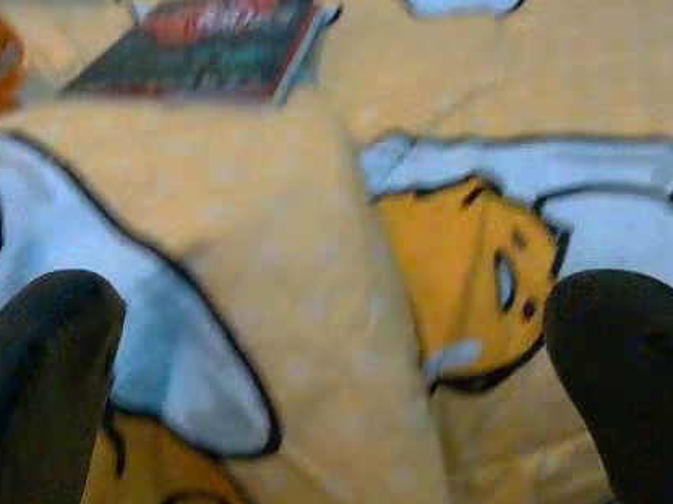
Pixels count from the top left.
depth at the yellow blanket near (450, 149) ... 0.398 metres
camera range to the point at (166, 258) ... 0.275 metres
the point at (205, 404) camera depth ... 0.277 metres
